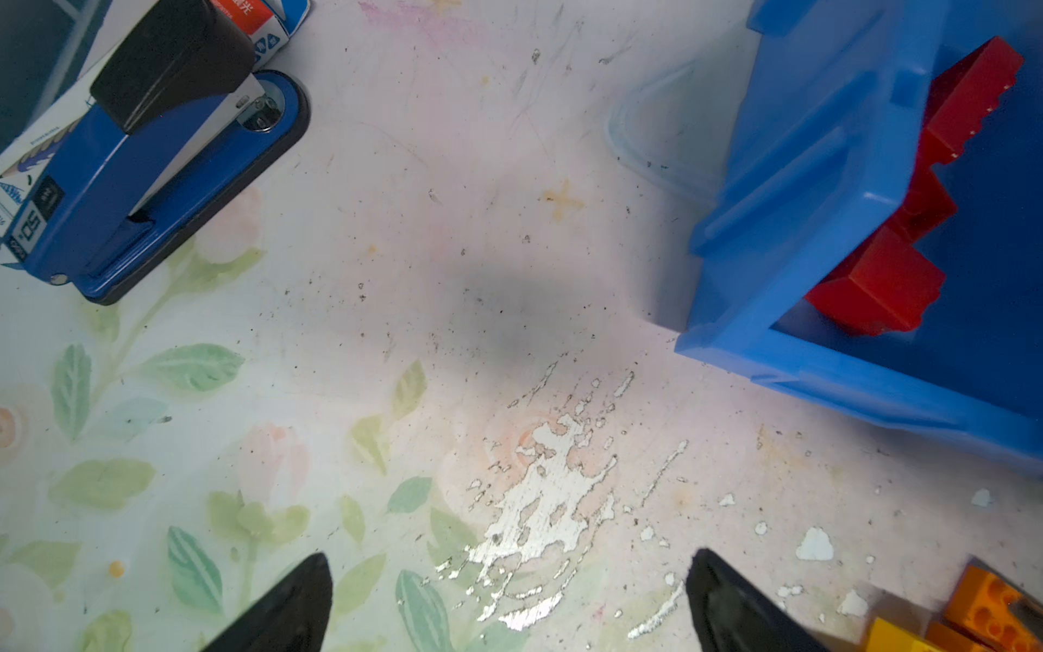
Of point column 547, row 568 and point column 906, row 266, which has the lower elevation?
point column 547, row 568
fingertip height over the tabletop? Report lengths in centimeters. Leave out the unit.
10.6
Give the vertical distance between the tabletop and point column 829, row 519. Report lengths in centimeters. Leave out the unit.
0.0
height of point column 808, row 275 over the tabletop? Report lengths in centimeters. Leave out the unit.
9.0
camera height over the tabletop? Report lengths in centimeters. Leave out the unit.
20.5
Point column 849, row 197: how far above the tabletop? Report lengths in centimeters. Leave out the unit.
10.8
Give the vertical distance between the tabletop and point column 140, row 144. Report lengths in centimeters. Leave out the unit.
4.4
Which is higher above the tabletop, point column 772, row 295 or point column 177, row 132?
point column 772, row 295
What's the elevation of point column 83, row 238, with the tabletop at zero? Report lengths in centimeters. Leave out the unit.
3.0
